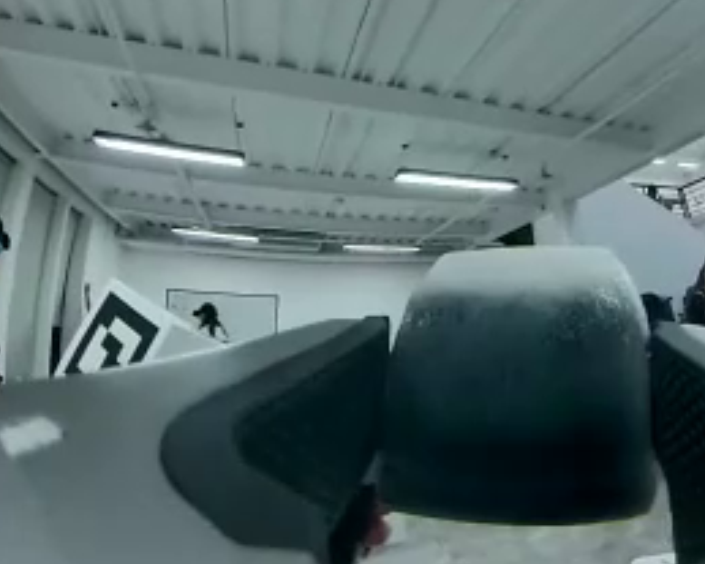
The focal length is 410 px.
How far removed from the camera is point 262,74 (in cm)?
258.8

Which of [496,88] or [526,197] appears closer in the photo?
[496,88]

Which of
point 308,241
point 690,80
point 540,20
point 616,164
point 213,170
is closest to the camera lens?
point 540,20

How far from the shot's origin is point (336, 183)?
15.455ft

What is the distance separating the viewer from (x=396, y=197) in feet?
15.942

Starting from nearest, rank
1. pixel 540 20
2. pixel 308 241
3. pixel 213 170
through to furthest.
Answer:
pixel 540 20
pixel 213 170
pixel 308 241

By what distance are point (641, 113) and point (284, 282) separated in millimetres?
5281

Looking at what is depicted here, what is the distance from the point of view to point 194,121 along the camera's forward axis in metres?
3.565

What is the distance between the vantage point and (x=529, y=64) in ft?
7.426

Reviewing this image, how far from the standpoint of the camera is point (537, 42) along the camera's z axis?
79.52 inches

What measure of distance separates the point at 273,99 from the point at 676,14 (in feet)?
8.850

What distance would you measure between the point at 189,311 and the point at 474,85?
4054mm

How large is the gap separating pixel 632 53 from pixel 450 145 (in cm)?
198.2

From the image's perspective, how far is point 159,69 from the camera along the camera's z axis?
2514 mm

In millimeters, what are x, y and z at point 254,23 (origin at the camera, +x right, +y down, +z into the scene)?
(-668, -1404, 2183)

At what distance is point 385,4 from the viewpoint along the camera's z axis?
1.883 meters

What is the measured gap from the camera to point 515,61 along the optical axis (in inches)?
88.53

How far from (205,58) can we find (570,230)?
4.161 metres

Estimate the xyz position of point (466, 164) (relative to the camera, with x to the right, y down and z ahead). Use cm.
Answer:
(116.6, -120.6, 418.1)

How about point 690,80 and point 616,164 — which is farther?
point 616,164

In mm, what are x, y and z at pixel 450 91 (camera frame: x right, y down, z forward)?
(642, -1342, 2704)

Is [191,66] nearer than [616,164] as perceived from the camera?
Yes

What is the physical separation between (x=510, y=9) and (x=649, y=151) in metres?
2.327
